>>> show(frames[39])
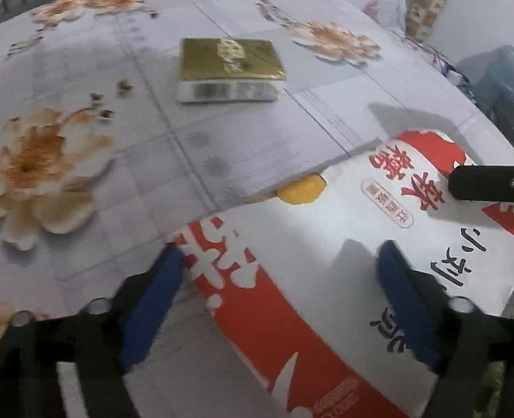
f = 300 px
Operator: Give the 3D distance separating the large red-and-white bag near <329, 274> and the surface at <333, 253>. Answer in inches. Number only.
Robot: 0.4
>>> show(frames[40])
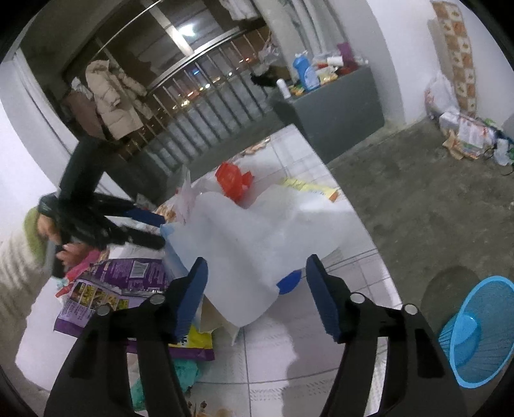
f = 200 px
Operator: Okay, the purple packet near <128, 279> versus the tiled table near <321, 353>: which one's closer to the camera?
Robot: tiled table
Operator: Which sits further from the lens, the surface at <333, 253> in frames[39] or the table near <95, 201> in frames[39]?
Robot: table near <95, 201> in frames[39]
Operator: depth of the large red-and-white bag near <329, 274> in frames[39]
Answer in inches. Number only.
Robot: 4.6
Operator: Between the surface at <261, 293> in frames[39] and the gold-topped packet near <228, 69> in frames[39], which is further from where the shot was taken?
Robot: gold-topped packet near <228, 69> in frames[39]
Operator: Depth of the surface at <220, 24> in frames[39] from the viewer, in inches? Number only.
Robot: 10.8
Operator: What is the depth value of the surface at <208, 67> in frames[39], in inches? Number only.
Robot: 7.3
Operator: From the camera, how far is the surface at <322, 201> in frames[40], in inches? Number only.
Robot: 9.8
